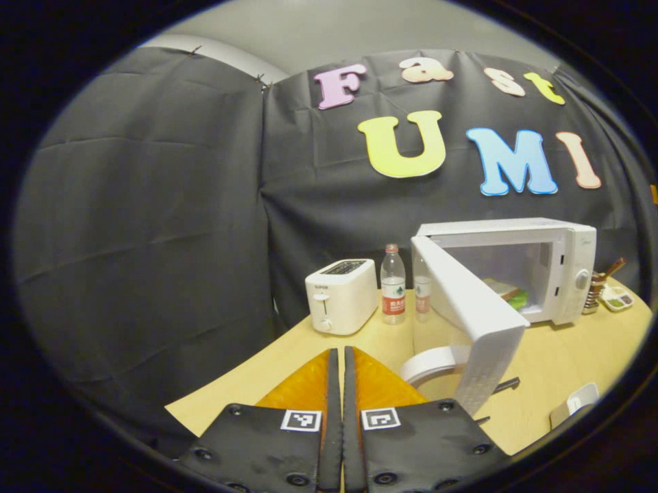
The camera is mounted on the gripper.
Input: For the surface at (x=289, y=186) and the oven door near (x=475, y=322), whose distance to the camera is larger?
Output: the surface at (x=289, y=186)
